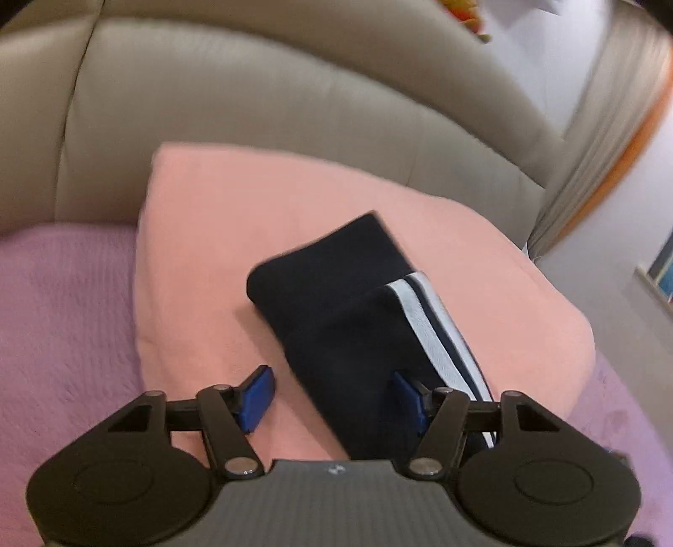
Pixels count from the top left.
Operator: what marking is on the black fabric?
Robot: parallel white stripes
Operator: Tell me how much more distant the spot at pixel (539, 181) is than the spot at pixel (271, 122). Report lengths in inches. A rough figure will do. Don't use digits.
Robot: Twenty-three inches.
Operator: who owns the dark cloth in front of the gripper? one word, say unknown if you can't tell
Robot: Unknown
Operator: Tell me which of the sleeve @ (358, 319) and the spot at pixel (578, 231) sits nearer to the lens.
Robot: The sleeve @ (358, 319).
Operator: What distance separates the spot at pixel (474, 96) from the sleeve @ (358, 319) in inches? A rough figure will do. Don't use digits.
Robot: Thirty-three inches.
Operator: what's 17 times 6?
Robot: 17 times 6 is 102.
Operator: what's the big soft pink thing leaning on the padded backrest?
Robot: It looks like a pillow or cushion.
Operator: In terms of distance from the camera, by what margin does the spot at pixel (474, 96) exceed the spot at pixel (395, 271) in inches? A rough figure will do. Don't use digits.
Robot: Nineteen inches.
